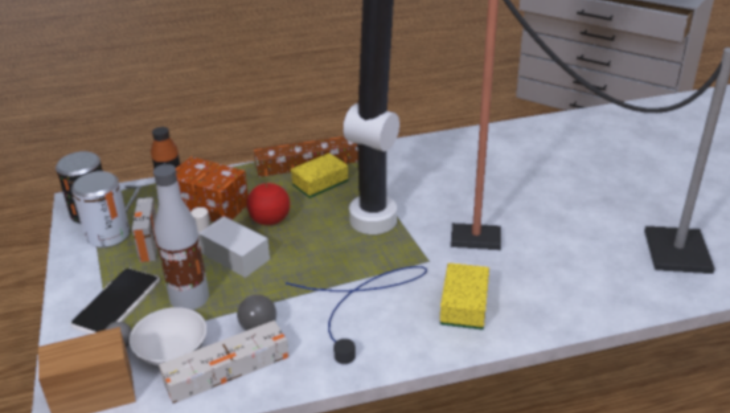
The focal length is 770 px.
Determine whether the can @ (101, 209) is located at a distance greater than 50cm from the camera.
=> yes
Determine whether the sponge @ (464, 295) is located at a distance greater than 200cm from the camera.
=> no
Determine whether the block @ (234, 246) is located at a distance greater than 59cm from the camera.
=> yes
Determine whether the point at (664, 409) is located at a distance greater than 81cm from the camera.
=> yes
